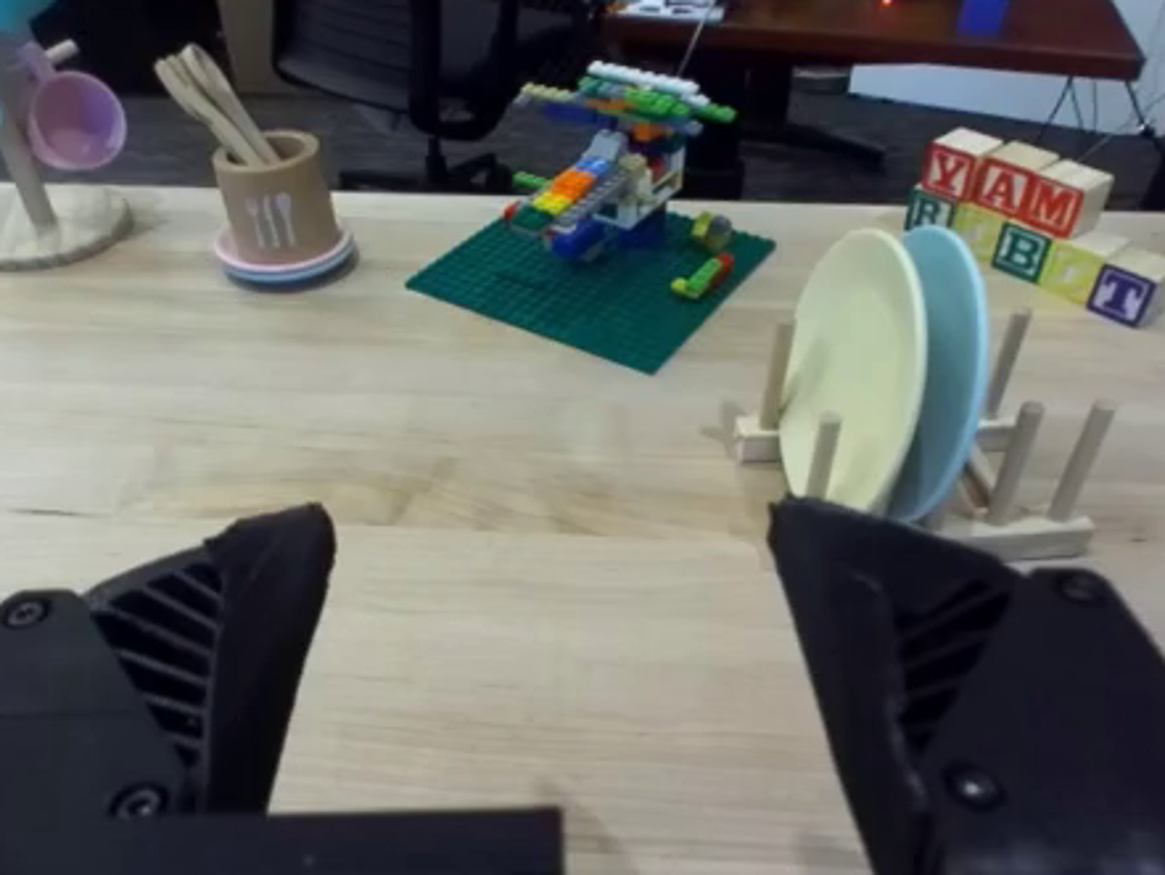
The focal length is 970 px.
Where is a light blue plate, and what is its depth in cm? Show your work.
Position in the image: (952, 286)
Endpoints: (933, 508), (950, 231)
Size in the image = √((950 − 933)² + (508 − 231)²) = 278 px
True size ≈ 9.9 cm
Depth = focal length × true size / size in the image = 970 × 9.9 / 278 = 34.5 cm
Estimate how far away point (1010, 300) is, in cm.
54.4
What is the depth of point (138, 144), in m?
2.724
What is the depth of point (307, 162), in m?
0.526
